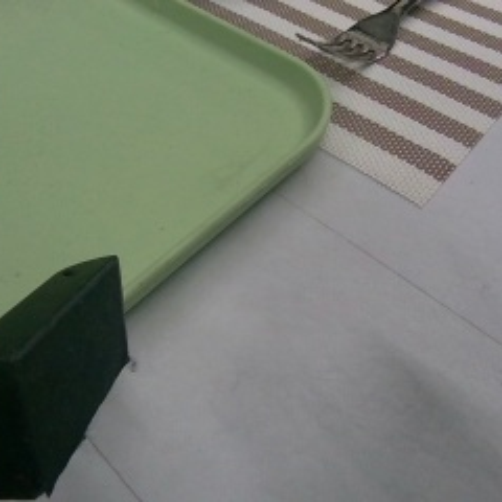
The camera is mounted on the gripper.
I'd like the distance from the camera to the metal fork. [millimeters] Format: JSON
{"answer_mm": 211}

